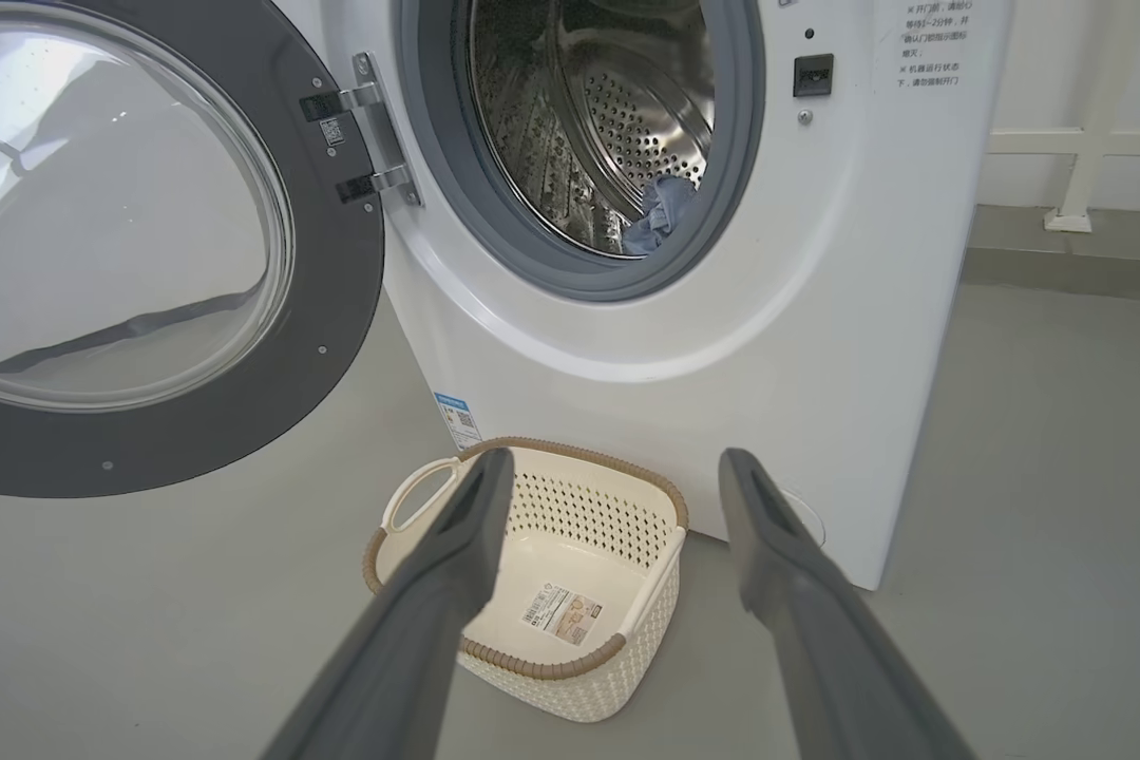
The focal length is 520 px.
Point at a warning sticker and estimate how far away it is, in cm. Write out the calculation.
Location: (564, 613)
Edges: (533, 601), (592, 626)
Span in the image = √((592 - 533)² + (626 - 601)²) = 64 px
True span ≈ 6.8 cm
Distance = focal length × true span / span in the image = 520 × 6.8 / 64 = 55.2 cm
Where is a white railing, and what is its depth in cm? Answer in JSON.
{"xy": [1094, 140], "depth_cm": 77.5}
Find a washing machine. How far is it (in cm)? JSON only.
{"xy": [216, 165], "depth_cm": 38.8}
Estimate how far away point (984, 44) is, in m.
0.230
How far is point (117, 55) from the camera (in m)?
0.330
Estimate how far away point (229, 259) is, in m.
0.416
